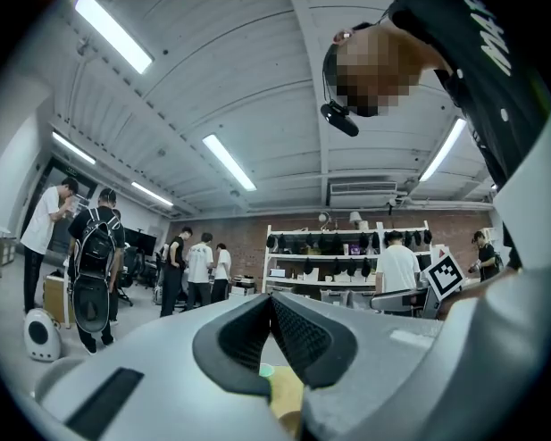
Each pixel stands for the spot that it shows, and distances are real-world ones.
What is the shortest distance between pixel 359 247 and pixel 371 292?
2.399 ft

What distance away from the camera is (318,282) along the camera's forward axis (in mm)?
2034

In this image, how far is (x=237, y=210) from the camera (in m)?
3.816

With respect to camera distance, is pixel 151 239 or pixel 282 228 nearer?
pixel 282 228

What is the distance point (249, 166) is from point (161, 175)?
2331 mm

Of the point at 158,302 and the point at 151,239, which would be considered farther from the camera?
the point at 151,239

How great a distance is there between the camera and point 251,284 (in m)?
2.678

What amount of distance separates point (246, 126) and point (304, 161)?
42.37 inches

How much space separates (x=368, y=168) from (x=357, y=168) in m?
0.209

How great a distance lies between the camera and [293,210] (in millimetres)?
3272

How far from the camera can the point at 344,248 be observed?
2.142 meters

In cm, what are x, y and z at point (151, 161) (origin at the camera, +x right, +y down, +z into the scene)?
(-264.0, -130.4, 213.0)

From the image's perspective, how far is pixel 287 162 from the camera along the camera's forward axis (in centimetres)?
224.1

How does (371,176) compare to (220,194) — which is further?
(220,194)

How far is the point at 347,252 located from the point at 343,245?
5.13 inches

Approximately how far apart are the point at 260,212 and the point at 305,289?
2155mm

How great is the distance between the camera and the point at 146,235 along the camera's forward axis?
12.084ft

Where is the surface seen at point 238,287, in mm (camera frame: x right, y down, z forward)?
(-783, 1435, 2660)

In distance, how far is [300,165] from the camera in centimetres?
230.1

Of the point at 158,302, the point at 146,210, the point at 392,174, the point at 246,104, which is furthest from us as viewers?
the point at 146,210

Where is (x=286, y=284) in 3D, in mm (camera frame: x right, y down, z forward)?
(220, 1279, 2539)

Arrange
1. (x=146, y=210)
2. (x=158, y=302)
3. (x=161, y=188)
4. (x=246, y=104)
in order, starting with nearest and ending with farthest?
1. (x=246, y=104)
2. (x=158, y=302)
3. (x=161, y=188)
4. (x=146, y=210)

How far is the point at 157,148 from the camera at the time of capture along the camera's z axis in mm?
1858
